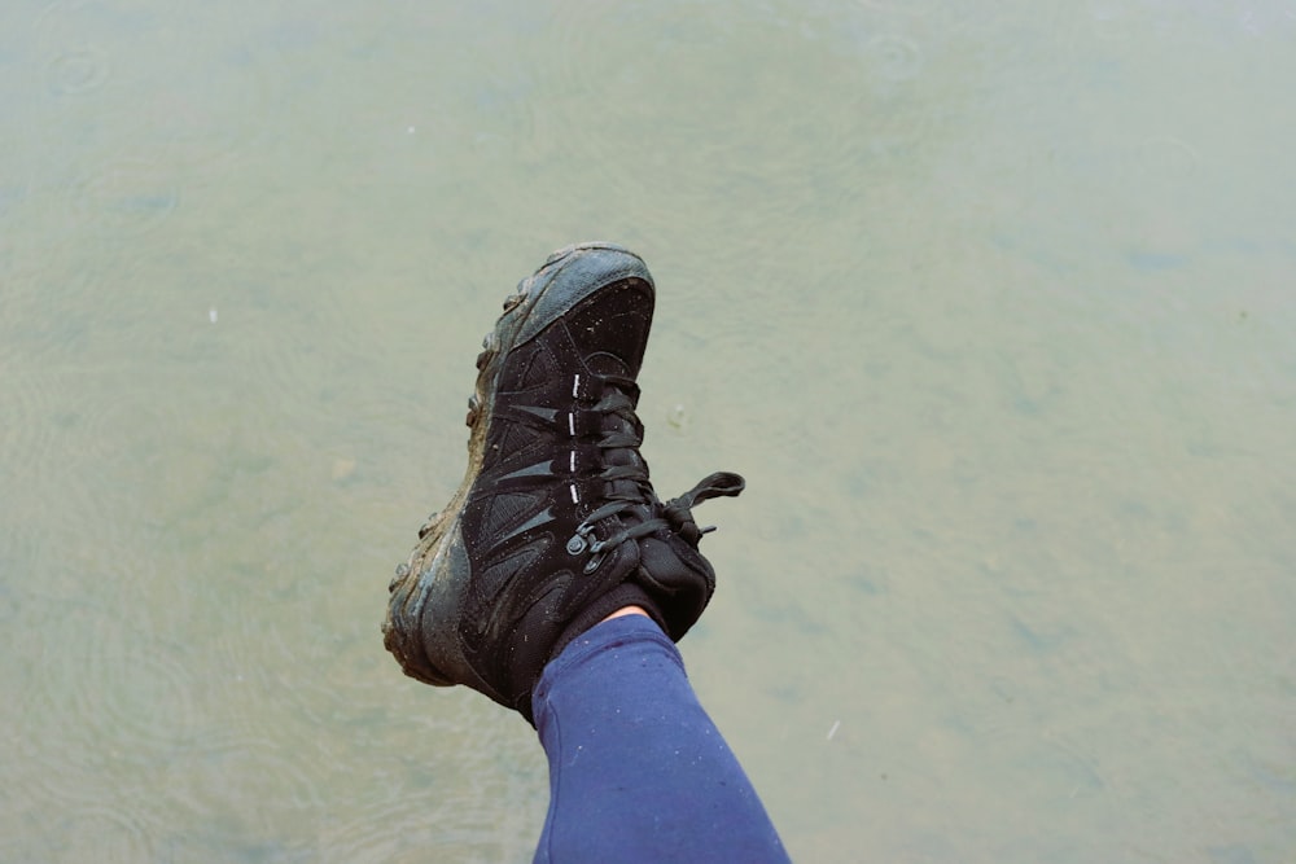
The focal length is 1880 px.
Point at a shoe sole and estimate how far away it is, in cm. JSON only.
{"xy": [441, 530], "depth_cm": 109.2}
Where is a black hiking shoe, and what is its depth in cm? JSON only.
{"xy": [550, 492], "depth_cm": 107.2}
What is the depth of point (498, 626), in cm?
102.6
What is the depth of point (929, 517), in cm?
123.5
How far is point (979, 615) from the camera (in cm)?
120.5
